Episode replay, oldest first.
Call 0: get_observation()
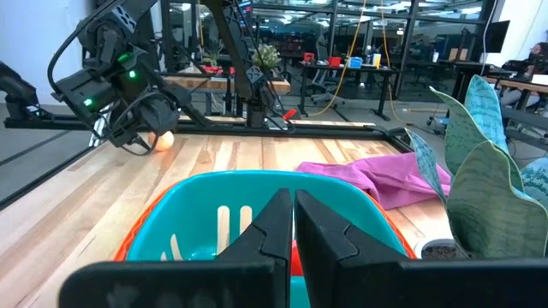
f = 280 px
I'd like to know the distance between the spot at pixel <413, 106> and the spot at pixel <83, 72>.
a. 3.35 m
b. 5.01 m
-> b. 5.01 m
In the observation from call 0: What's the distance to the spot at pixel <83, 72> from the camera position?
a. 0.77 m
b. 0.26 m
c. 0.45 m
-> c. 0.45 m
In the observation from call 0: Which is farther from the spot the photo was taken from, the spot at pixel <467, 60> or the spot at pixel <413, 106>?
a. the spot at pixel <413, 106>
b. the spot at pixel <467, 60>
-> a. the spot at pixel <413, 106>
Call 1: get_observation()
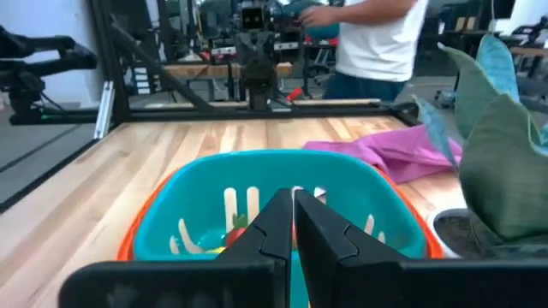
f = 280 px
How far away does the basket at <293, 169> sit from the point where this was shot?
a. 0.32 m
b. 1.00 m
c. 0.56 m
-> a. 0.32 m
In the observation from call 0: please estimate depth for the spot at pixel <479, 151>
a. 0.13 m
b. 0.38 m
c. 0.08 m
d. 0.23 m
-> a. 0.13 m
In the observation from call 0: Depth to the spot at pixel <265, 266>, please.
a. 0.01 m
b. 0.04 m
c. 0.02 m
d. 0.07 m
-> b. 0.04 m
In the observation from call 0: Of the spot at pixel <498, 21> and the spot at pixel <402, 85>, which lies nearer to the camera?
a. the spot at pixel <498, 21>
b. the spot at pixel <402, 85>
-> a. the spot at pixel <498, 21>
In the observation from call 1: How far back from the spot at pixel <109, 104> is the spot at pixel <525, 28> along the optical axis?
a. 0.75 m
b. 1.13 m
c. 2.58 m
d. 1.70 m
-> c. 2.58 m
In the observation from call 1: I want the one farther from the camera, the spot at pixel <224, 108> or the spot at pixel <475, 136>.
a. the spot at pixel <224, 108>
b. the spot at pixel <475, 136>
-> a. the spot at pixel <224, 108>
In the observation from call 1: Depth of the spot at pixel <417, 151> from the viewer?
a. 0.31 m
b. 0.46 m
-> b. 0.46 m
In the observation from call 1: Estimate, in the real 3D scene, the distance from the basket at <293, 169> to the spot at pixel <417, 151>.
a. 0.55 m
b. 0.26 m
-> b. 0.26 m
